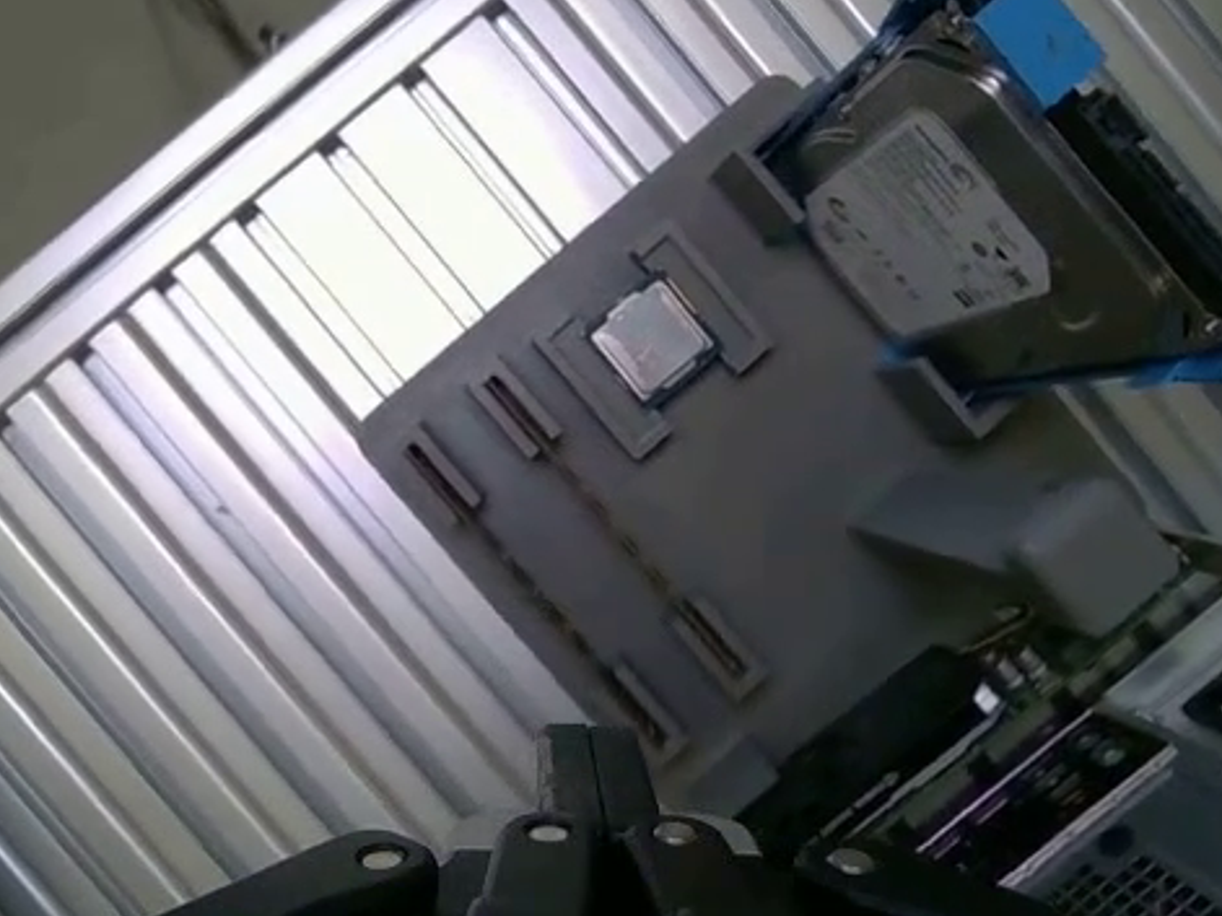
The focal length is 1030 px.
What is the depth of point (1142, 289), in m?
0.232
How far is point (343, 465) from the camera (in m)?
0.376
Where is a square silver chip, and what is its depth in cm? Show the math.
Pixel: (649, 338)
Opposite edges: (623, 301), (682, 380)
Apparent size = √((682 - 623)² + (380 - 301)²) = 99 px
Actual size ≈ 3.5 cm
Depth = focal length · actual size / apparent size = 1030 · 3.5 / 99 = 36.4 cm
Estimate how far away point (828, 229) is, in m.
0.345
